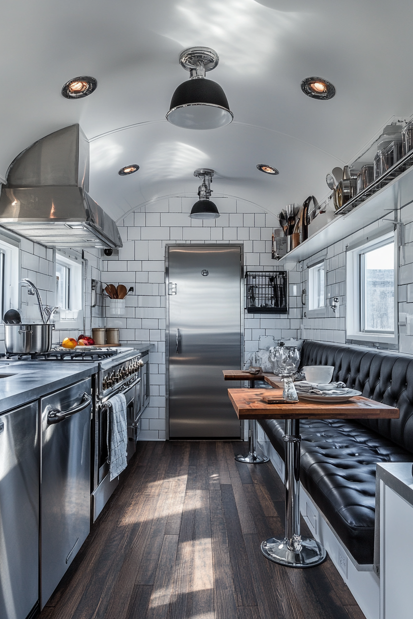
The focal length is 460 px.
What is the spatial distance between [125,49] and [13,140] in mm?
877

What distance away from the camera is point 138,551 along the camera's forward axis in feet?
7.87

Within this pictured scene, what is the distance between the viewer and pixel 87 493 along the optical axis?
236 centimetres

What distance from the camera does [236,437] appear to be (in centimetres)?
493

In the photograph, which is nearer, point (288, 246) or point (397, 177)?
point (397, 177)

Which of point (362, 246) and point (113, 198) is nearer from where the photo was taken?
point (362, 246)

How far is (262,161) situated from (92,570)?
315 centimetres

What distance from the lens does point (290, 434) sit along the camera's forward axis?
7.20 feet

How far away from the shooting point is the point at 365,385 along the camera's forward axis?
2.77 metres

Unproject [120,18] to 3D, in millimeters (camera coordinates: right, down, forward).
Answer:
(-385, -1301, 2070)

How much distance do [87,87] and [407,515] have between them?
2.49 meters

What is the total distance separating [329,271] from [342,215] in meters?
1.20

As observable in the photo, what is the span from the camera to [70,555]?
6.72 feet

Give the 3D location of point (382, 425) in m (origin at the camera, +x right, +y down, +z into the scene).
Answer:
(0.97, 0.64, 2.53)

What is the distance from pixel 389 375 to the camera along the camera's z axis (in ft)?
8.27

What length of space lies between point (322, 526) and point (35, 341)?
6.11 ft

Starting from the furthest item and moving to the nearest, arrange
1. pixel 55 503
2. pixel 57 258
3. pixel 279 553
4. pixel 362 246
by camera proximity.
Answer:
1. pixel 57 258
2. pixel 362 246
3. pixel 279 553
4. pixel 55 503

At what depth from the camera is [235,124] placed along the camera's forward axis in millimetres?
3261

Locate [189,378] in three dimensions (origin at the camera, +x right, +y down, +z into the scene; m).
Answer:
(-0.19, 0.74, 4.97)

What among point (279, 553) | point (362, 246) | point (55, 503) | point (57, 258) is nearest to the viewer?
point (55, 503)

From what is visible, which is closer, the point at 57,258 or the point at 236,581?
the point at 236,581

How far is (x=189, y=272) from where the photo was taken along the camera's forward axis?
5.01m

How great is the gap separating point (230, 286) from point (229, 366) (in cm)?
86
